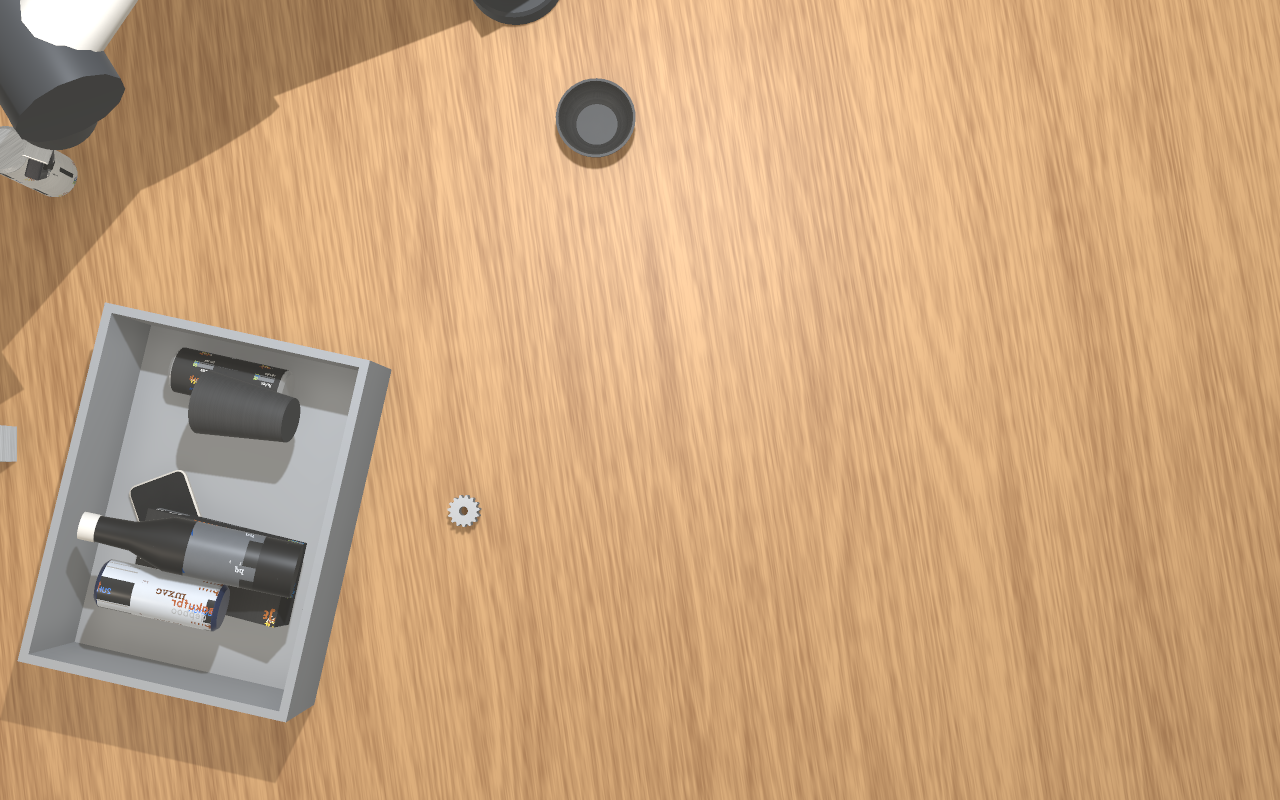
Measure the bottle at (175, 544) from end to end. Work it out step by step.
Physical size ≈ 23.5 cm
Endpoints: (79, 524), (297, 571)
Size in pixels = √((297 - 79)² + (571 - 524)²) = 223 px
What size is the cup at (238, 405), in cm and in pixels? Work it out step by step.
Physical size ≈ 11.7 cm
Endpoints: (190, 400), (299, 412)
Size in pixels = √((299 - 190)² + (412 - 400)²) = 110 px
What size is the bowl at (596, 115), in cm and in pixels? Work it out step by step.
Physical size ≈ 9.3 cm
Endpoints: (567, 145), (623, 89)
Size in pixels = √((623 - 567)² + (145 - 89)²) = 79 px
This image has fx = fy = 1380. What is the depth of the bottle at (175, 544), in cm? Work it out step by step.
Depth = focal length × physical size / size in pixels = 1380 × 23.5 / 223 = 145.4 cm
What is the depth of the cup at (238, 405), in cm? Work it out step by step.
Depth = focal length × physical size / size in pixels = 1380 × 11.7 / 110 = 146.8 cm
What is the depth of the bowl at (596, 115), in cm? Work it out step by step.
Depth = focal length × physical size / size in pixels = 1380 × 9.3 / 79 = 162.5 cm
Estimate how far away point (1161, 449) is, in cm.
160.3
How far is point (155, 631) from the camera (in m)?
1.609
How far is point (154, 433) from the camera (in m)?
1.623
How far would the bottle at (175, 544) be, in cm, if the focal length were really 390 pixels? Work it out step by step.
Depth = focal length × physical size / size in pixels = 390 × 23.5 / 223 = 41.1 cm
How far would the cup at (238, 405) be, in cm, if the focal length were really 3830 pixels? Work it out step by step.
Depth = focal length × physical size / size in pixels = 3830 × 11.7 / 110 = 407.4 cm
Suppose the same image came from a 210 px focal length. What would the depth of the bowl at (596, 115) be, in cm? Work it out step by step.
Depth = focal length × physical size / size in pixels = 210 × 9.3 / 79 = 24.7 cm
